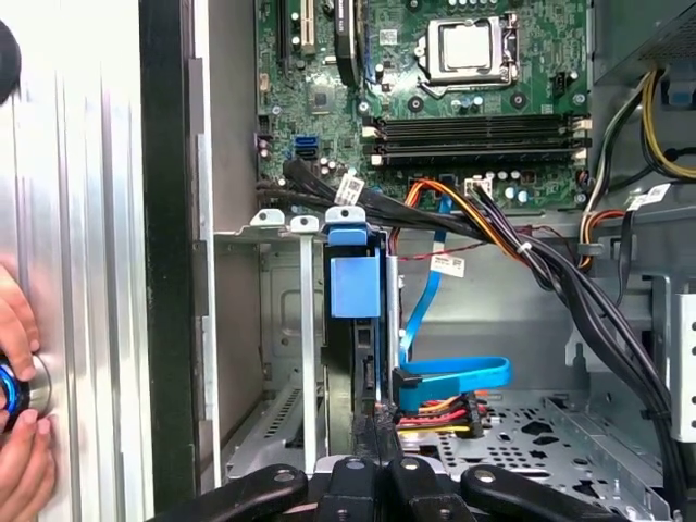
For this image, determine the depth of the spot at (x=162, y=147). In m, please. 0.173
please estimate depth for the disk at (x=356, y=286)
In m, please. 0.186
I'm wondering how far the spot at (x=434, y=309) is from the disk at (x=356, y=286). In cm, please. 16.9
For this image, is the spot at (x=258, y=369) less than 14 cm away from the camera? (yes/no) No.
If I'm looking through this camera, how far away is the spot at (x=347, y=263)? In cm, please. 18.7
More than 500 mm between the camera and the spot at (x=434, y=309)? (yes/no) No.
